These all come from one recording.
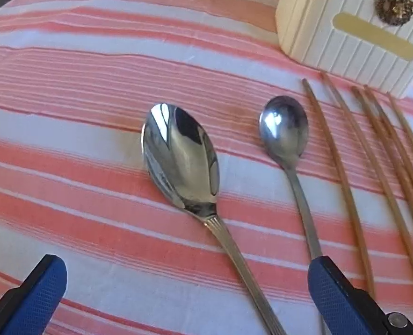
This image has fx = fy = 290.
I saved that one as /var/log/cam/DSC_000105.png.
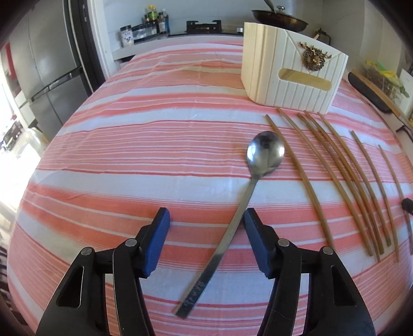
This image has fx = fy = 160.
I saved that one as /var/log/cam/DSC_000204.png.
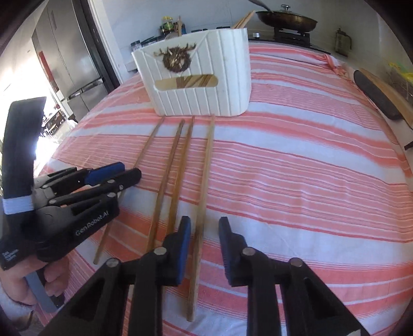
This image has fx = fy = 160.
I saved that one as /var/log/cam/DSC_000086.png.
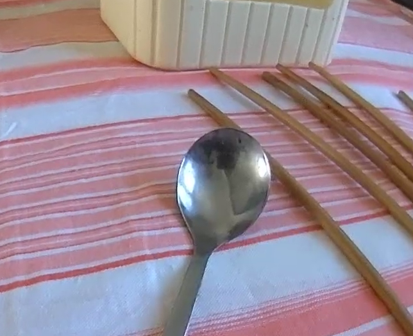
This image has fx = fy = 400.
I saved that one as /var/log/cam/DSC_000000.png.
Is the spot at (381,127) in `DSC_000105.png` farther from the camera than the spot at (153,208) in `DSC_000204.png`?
Yes

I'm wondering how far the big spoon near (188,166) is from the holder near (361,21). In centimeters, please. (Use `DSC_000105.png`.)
20.5 centimetres

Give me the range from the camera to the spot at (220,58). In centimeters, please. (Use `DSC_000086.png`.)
14.2 centimetres

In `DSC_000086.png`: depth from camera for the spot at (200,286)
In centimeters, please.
10.1 centimetres

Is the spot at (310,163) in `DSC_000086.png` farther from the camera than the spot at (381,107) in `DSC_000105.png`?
No

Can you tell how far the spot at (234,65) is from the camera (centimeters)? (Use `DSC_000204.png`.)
32.6 centimetres

